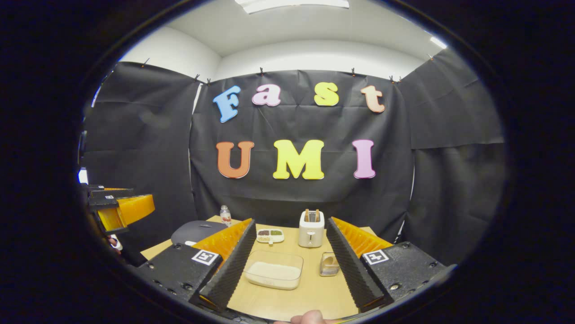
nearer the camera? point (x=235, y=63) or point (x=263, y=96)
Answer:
point (x=263, y=96)
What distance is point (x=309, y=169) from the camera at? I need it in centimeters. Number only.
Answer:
100.3
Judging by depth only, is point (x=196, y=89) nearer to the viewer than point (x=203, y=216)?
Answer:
Yes.
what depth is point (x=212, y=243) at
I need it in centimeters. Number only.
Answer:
8.5
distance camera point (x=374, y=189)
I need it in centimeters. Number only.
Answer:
92.1
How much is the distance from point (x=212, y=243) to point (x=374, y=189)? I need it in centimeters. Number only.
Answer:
109.0
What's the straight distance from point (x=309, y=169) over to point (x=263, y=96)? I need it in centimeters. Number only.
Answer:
76.4
